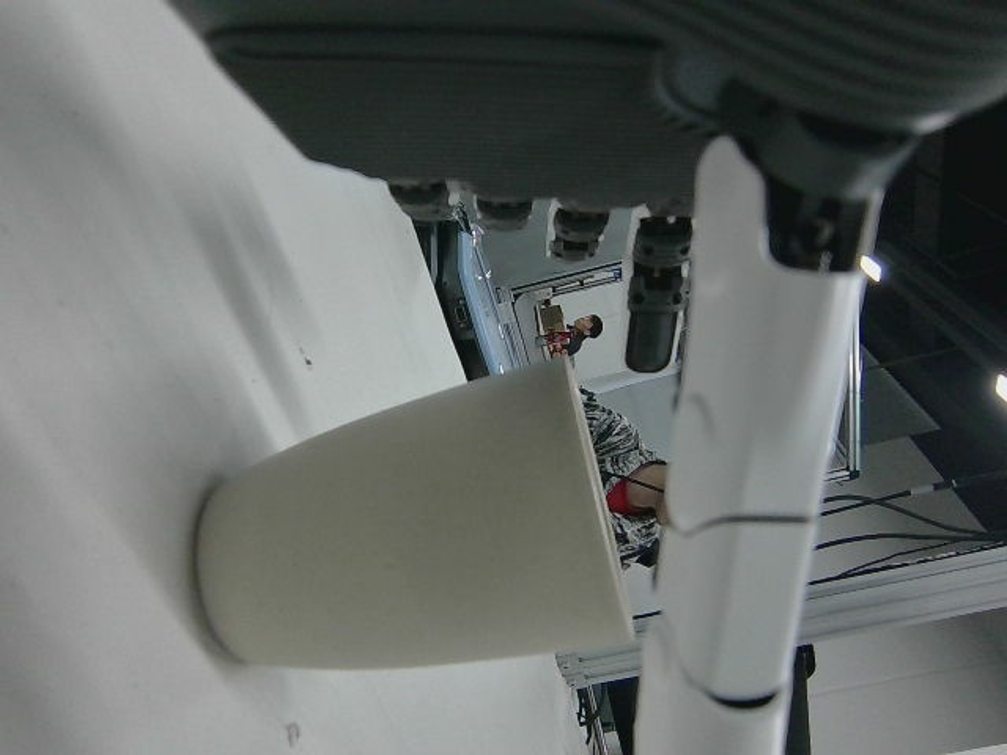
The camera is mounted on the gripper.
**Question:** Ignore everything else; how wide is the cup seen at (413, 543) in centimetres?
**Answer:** 6.6 cm

